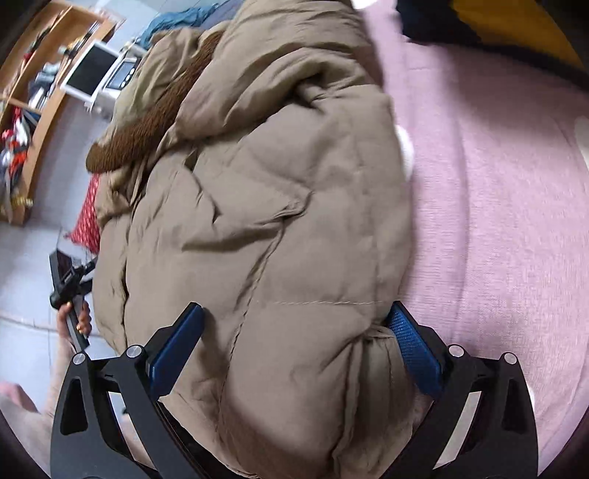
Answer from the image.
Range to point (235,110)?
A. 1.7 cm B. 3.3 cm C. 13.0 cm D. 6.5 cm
C

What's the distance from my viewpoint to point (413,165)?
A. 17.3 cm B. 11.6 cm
B

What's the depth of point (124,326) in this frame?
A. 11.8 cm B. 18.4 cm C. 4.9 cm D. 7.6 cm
B

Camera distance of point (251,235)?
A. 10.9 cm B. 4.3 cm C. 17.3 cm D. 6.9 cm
A

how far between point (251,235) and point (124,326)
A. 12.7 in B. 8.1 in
B

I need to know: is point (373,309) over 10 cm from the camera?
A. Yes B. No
B

